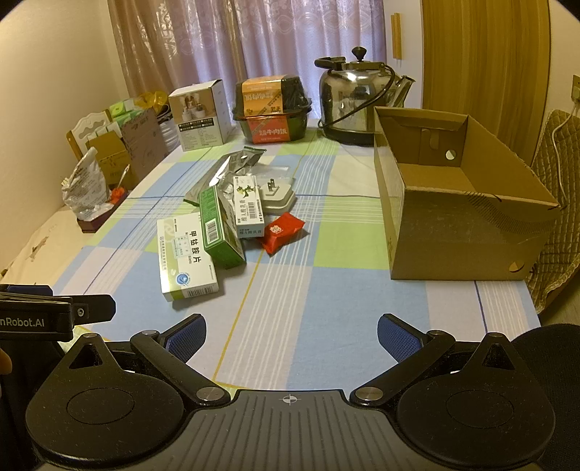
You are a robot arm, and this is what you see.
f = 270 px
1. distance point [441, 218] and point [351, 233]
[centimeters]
About 16.3 cm.
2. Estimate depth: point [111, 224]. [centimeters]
About 50.8 cm.
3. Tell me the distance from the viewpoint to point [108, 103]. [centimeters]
About 150.7 cm.
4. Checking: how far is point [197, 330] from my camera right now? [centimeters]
About 11.2 cm.
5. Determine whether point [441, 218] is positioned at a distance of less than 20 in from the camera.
Yep.
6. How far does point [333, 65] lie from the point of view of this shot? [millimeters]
About 483 mm.
